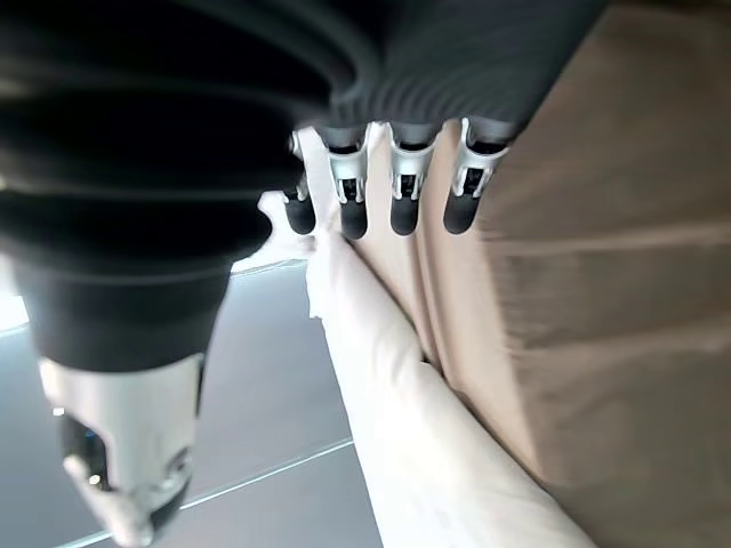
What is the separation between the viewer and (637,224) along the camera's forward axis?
1.099 feet

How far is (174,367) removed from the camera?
70 mm

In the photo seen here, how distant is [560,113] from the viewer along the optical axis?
1.079 feet

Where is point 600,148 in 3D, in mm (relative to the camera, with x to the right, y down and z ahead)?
(230, -130, 332)

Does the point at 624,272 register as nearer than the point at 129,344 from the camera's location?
No

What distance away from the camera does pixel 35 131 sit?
46mm

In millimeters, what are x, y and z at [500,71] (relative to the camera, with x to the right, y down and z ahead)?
(32, -46, 75)

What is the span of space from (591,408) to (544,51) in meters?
0.352

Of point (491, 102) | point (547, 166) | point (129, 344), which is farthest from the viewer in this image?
point (547, 166)

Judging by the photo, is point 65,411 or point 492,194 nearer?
point 65,411

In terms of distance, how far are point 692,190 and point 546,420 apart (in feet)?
0.851

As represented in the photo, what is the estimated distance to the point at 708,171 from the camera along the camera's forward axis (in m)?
0.343

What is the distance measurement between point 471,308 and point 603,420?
15.4cm

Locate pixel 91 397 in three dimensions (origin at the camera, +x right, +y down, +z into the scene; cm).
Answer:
(-4.8, 2.0, 6.7)

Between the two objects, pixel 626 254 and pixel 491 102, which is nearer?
pixel 491 102

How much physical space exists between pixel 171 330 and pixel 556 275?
1.148ft

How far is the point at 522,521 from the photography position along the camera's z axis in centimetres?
31.5

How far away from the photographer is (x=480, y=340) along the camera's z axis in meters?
0.350

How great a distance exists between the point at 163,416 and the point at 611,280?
383 mm

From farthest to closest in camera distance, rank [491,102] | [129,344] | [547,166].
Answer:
[547,166] → [491,102] → [129,344]

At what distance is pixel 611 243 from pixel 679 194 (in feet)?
0.274

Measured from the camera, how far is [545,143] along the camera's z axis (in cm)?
33.0

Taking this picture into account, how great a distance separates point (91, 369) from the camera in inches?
2.52
